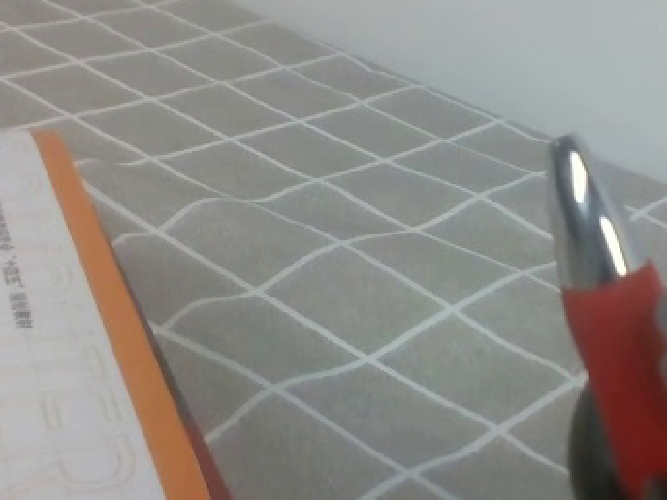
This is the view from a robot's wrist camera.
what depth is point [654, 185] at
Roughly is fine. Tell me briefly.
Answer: I'd say 509 mm.
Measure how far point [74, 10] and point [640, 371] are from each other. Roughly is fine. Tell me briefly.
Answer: I get 556 mm.
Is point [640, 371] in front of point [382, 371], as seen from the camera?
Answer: yes
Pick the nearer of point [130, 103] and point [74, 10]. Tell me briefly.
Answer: The closer one is point [130, 103].
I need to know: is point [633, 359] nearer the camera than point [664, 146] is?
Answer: yes
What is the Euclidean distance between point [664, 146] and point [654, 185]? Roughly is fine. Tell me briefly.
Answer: About 18 mm, straight-line.
